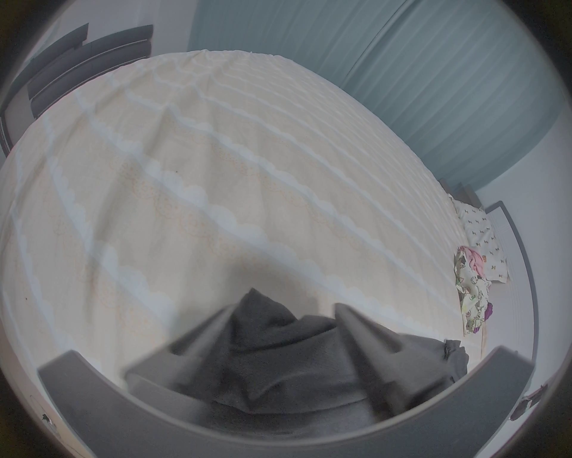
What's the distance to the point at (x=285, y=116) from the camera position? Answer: 23cm
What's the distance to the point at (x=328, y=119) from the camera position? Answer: 30cm
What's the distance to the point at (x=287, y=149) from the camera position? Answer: 19cm
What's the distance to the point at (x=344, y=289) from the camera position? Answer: 14cm
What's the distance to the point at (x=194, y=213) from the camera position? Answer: 11cm
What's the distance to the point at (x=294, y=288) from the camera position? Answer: 12cm
